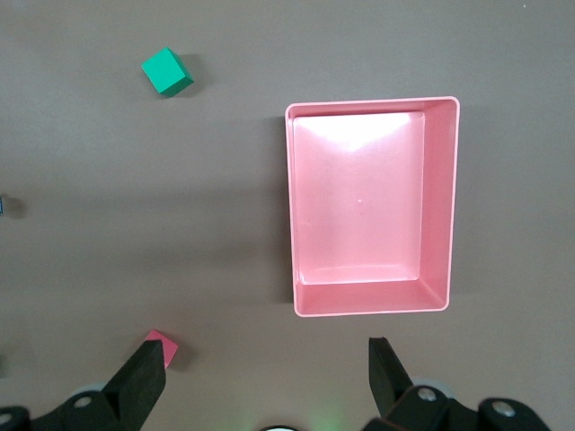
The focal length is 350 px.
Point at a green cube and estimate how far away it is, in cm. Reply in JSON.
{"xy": [164, 69], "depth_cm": 51.1}
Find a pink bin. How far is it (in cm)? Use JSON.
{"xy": [372, 163], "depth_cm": 59.1}
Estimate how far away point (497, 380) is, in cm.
68.2
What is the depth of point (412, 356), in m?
0.673
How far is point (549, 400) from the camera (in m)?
0.691
